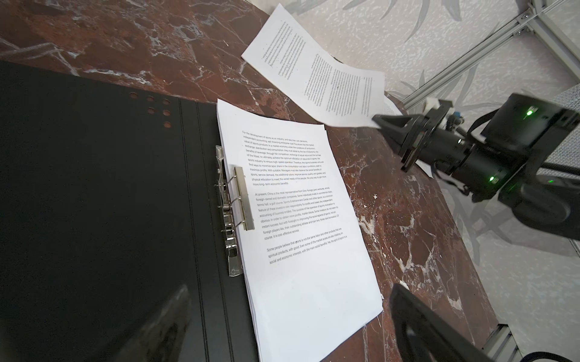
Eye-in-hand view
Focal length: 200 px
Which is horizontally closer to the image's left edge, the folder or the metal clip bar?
The folder
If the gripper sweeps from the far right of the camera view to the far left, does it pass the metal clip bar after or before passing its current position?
After
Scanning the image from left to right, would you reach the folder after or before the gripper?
Before
